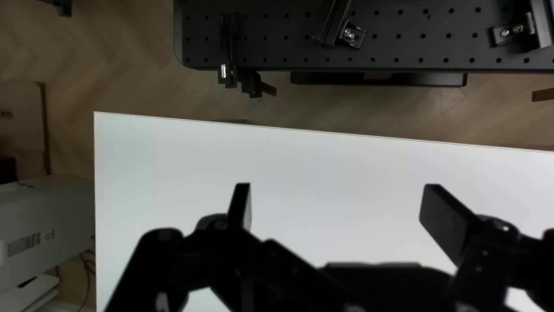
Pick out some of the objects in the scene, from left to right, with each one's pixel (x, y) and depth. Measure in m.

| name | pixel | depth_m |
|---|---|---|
| cardboard box | [22, 132] | 1.556 |
| white printer | [46, 222] | 1.307 |
| black clamp | [229, 74] | 0.417 |
| black metal bracket | [229, 24] | 0.413 |
| black clamp | [332, 24] | 0.384 |
| black perforated metal board | [405, 35] | 0.376 |
| black metal bracket | [533, 27] | 0.329 |

